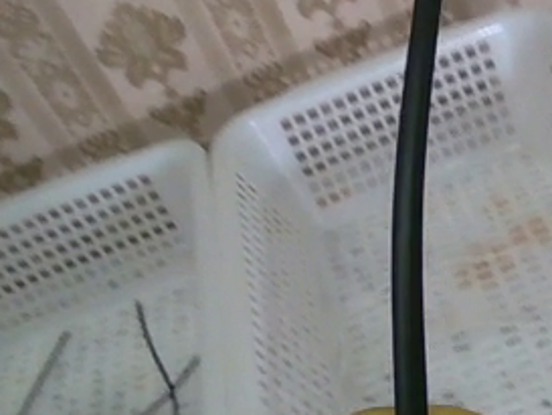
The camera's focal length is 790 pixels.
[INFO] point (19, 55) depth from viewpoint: 0.602 m.
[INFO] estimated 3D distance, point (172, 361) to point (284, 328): 0.129 m.
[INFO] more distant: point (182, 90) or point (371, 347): Point (182, 90).
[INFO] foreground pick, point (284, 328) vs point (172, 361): Point (284, 328).
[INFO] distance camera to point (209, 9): 0.595 m.
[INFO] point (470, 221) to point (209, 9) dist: 0.249 m.
